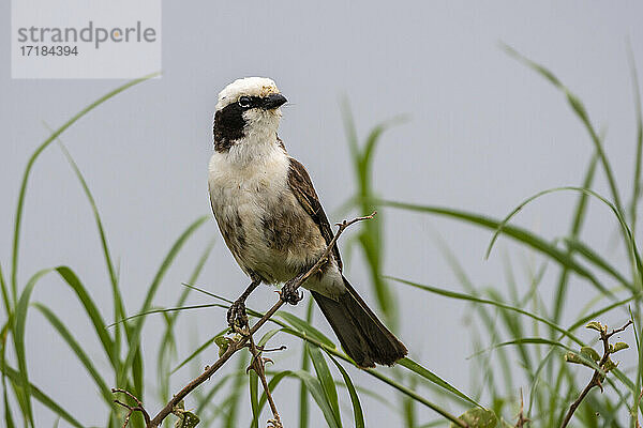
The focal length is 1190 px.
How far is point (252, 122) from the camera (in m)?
0.712
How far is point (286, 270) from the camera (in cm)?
73.6
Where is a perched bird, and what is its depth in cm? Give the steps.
Position in the image: (281, 220)
Edge pixels: (219, 94), (360, 366)
Size in pixels = sqrt((360 - 219)**2 + (366 - 94)**2) = 306 px
Real size ~ 18.6 cm
Distance from the camera = focal length * real size / size in pixels = 1190 * 18.6 / 306 = 72.3 cm
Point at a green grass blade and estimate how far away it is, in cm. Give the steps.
Position in the image: (34, 158)
Edge pixels: (13, 295), (152, 73)
Size in pixels = sqrt((152 - 13)**2 + (295 - 73)**2) = 262 px
Real size ~ 15.8 cm
Distance from the camera = focal length * real size / size in pixels = 1190 * 15.8 / 262 = 71.8 cm
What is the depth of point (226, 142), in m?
0.720
